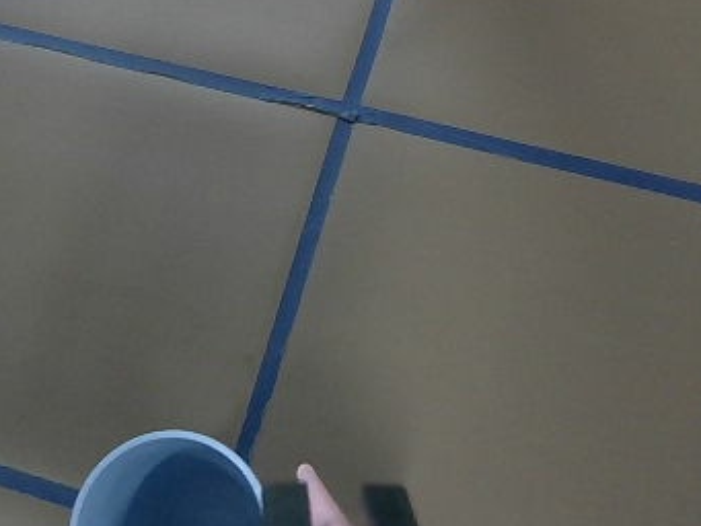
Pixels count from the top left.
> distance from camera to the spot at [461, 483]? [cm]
Somewhere near 47.4 cm.
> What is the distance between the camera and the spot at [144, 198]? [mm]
The depth is 513 mm.
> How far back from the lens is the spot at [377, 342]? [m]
Estimated at 0.491 m.
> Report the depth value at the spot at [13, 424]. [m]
The camera is 0.485 m from the spot at [13, 424].
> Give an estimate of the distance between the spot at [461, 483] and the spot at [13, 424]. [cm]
Close to 22.8 cm.
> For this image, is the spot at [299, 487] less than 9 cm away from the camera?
nope
